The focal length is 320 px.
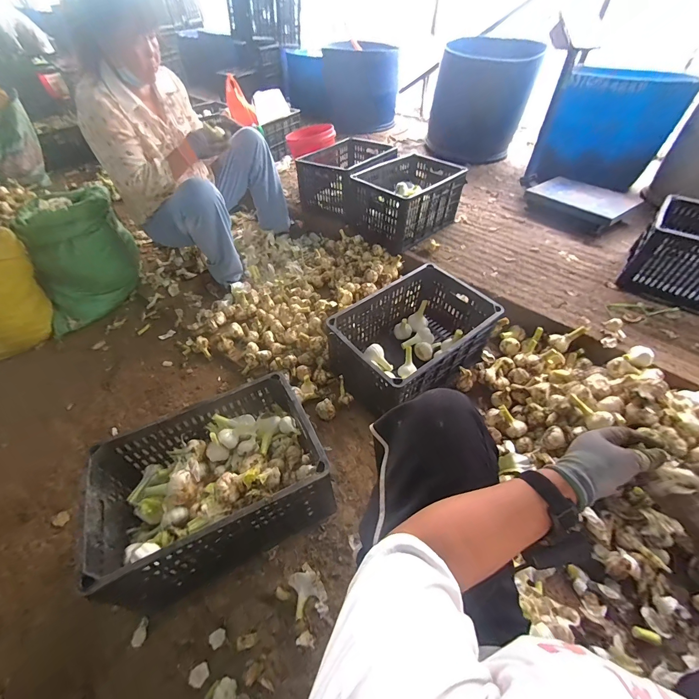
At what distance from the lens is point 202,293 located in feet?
4.658

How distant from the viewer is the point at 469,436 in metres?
0.456

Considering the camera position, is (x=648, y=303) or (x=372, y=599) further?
(x=648, y=303)

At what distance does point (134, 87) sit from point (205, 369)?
96.5 cm

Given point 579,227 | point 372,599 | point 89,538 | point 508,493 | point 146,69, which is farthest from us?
point 579,227

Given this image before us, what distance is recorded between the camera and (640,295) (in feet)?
3.783

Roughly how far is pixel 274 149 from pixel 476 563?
2.417 m

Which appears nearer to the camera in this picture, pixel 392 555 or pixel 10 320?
pixel 392 555

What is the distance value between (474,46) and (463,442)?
7.837ft

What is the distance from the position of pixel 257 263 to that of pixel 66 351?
0.836 metres

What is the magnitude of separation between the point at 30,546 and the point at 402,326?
1.181 meters

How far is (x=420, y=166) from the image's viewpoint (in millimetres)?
1501

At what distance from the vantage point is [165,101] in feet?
3.802

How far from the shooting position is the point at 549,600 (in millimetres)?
661

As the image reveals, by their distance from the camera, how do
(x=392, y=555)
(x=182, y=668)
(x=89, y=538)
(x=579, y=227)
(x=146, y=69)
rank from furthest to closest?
(x=579, y=227) → (x=146, y=69) → (x=182, y=668) → (x=89, y=538) → (x=392, y=555)

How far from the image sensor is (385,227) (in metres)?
1.333

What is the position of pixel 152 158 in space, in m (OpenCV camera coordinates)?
(-0.699, -0.679, 1.140)

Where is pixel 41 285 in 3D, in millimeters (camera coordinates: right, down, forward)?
(-1219, -255, 1270)

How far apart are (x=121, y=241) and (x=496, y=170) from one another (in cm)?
204.1

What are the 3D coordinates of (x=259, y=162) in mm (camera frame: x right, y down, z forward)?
(-400, -831, 1422)

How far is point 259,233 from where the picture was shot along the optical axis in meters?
1.555

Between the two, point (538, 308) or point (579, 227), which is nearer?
point (538, 308)

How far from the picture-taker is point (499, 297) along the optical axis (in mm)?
1153
